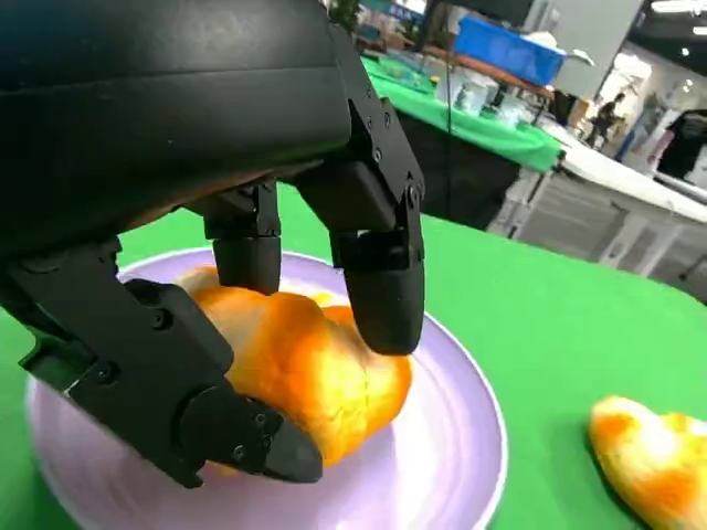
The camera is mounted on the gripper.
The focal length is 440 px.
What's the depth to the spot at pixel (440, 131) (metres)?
Estimated at 0.879 metres.
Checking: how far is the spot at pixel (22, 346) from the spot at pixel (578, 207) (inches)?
Roughly 177.8 inches.
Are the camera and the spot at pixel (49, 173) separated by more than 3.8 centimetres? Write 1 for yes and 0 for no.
1
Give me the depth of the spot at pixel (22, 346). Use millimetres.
186 millimetres or so.
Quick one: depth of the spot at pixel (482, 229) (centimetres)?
The spot at pixel (482, 229) sits about 100.2 centimetres away.
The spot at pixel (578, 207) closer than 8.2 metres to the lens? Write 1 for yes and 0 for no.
1
